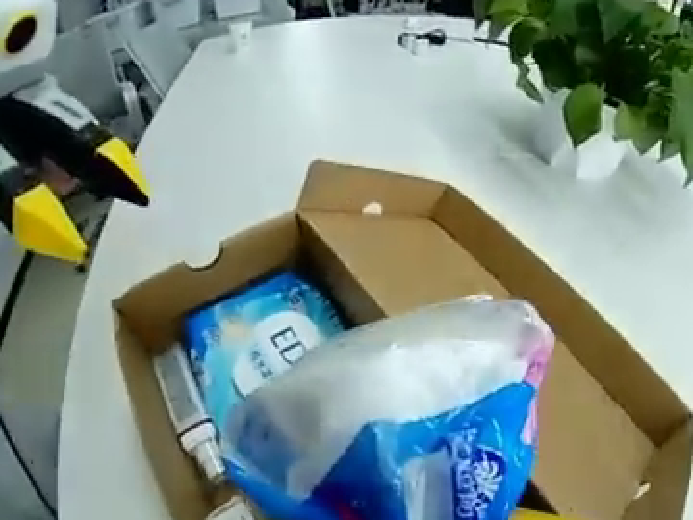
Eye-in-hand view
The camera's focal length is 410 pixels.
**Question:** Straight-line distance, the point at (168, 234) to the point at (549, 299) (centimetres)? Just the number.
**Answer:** 39.9

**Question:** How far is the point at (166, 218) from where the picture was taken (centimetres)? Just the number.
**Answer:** 45.9

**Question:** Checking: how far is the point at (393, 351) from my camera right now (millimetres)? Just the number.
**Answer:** 84

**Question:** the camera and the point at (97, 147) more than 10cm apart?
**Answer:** yes

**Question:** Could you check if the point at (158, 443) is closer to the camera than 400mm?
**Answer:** yes

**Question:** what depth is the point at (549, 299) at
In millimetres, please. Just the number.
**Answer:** 289

